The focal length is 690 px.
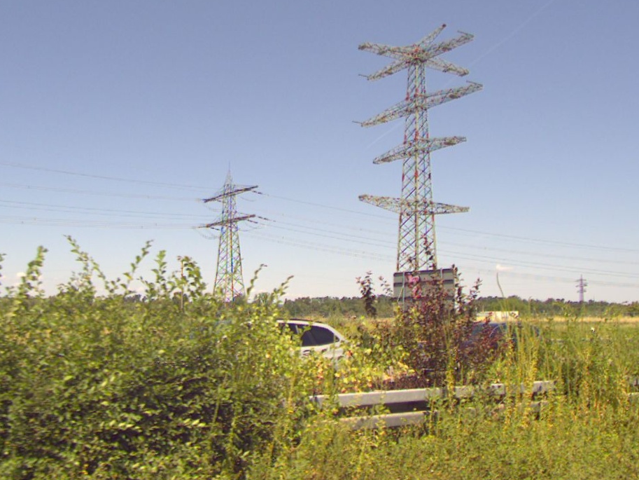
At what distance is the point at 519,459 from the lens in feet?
17.9

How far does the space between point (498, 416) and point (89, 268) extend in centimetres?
374

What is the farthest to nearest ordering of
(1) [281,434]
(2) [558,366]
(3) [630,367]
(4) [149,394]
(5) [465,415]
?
(3) [630,367]
(2) [558,366]
(5) [465,415]
(1) [281,434]
(4) [149,394]

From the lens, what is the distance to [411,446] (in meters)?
5.47

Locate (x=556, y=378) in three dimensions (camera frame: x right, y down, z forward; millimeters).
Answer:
(2374, 1362, 7462)

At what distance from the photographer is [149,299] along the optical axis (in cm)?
410

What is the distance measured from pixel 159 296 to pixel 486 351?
11.5 ft

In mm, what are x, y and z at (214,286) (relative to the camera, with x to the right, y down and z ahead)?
(-730, 309, 4744)

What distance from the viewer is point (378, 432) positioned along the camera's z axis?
5.33 m

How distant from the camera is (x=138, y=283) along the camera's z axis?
4.98 metres

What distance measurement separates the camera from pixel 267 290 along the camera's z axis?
5067 millimetres

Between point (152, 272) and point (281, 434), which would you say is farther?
point (281, 434)

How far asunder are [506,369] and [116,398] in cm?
404

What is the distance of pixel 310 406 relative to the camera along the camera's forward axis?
16.5 feet

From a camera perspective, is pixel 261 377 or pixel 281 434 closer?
pixel 261 377

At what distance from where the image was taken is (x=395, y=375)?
661 cm

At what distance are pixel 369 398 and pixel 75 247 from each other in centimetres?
251

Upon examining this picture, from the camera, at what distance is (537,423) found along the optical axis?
247 inches

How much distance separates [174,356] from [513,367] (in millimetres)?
3757

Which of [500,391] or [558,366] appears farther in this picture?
[558,366]

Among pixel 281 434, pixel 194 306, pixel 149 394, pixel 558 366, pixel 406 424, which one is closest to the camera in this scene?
pixel 149 394

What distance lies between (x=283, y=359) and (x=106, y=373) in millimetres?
1827

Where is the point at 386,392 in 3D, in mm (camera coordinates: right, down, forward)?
(562, 1256, 6021)
